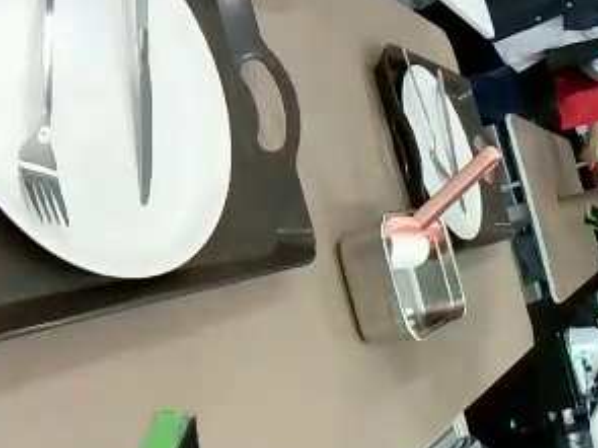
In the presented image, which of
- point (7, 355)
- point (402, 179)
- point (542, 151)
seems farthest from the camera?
point (542, 151)

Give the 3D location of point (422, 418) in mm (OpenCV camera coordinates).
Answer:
(128, 207, 757)

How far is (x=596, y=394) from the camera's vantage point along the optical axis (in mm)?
2190

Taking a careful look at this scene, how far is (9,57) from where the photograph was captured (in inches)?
15.67

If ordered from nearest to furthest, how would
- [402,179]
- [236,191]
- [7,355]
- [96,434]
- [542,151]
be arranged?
[7,355] → [96,434] → [236,191] → [402,179] → [542,151]

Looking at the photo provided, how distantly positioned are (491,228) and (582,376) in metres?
1.138

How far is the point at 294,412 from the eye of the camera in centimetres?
57.0

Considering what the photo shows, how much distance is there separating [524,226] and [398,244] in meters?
1.579

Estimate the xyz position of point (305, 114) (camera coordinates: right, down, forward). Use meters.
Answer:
(0.005, -0.108, 0.722)

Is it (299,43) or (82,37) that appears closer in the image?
(82,37)

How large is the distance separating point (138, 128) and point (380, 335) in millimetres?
317

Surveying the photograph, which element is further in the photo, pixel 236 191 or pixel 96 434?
pixel 236 191

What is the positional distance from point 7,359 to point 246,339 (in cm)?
21.6

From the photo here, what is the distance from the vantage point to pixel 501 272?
1.177 m

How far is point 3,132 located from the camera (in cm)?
38.1

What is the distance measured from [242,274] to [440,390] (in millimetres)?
392

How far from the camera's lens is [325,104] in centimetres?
77.0

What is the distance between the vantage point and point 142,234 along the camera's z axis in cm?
45.8

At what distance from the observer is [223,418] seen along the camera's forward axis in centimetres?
49.3

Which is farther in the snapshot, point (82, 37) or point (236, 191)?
point (236, 191)

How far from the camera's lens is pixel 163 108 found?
0.507 metres

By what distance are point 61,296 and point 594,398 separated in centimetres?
212.9

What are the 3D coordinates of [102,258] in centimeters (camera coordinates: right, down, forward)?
(-11.3, 2.0, 41.3)
